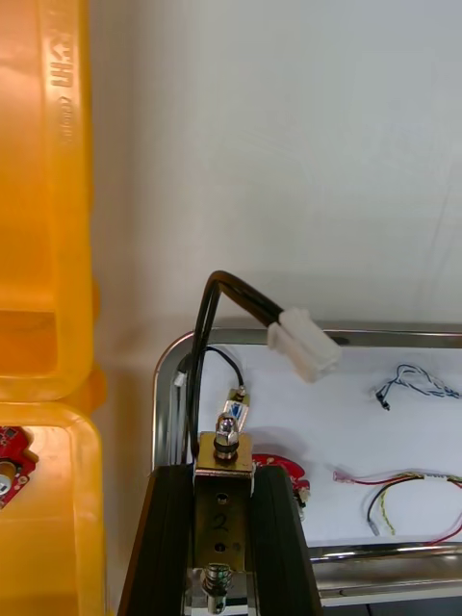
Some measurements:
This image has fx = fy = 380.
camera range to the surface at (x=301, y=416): 289 mm.
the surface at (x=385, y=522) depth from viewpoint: 344 mm.
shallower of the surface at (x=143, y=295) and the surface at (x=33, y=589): The surface at (x=143, y=295).
